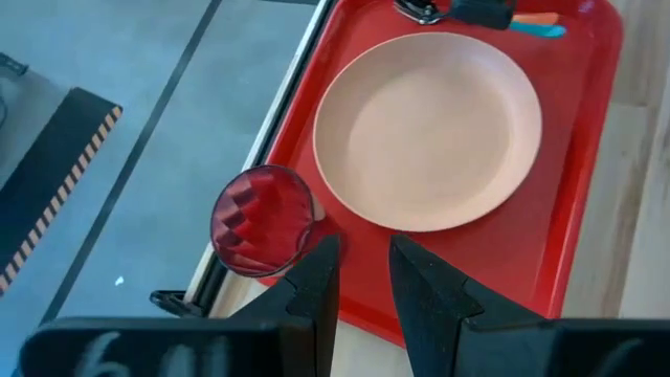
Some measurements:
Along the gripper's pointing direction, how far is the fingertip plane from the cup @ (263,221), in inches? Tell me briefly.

That'd be 6.8 in.

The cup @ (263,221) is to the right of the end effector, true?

No.

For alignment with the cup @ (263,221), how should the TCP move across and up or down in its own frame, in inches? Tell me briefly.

Shift 3.0 in to the left and 2.8 in down.

